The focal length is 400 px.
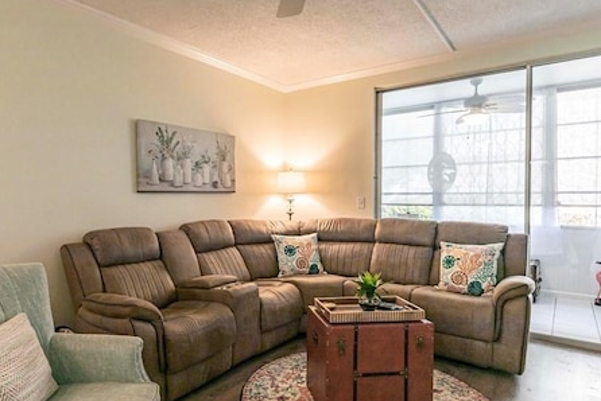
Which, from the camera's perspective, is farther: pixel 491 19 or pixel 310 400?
pixel 491 19

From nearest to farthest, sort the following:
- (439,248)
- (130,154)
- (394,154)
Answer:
(130,154)
(439,248)
(394,154)

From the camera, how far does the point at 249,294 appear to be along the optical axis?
9.59ft

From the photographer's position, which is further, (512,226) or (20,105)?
(512,226)

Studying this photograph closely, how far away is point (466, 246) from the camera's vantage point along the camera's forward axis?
11.6 ft

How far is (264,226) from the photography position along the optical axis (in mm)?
4165

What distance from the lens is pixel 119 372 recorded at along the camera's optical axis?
5.51ft

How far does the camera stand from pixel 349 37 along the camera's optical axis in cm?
359

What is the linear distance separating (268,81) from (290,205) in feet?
4.91

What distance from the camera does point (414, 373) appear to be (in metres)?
2.29

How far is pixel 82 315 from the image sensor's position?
7.40 feet

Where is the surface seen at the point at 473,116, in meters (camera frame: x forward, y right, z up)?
(4.17, 1.66, 0.82)

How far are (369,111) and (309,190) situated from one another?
114 centimetres

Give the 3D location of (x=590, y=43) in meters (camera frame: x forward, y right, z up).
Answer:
(3.63, 2.35, 1.28)

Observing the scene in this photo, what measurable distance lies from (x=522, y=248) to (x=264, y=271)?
7.23ft

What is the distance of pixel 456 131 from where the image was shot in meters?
4.26

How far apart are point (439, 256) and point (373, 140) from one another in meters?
1.50

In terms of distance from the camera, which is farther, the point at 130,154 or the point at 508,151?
the point at 508,151

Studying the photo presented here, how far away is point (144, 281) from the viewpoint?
111 inches

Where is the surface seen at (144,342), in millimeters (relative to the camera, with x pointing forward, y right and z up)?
(2150, -876, -798)

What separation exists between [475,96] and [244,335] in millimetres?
3172

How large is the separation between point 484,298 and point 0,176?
3433 millimetres

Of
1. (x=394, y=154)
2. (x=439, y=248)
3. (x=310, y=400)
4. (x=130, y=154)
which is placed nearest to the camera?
(x=310, y=400)
